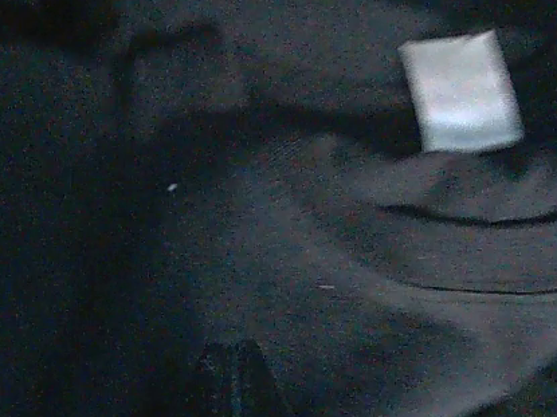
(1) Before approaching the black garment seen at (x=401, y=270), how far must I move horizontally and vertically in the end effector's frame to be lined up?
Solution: Right: 51 mm, then down: 20 mm
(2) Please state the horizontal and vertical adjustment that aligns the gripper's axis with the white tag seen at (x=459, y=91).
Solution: Right: 80 mm, then up: 21 mm
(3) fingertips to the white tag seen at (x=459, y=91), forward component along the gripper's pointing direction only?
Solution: 108 mm
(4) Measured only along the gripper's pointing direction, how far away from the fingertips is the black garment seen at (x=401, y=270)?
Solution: 60 mm
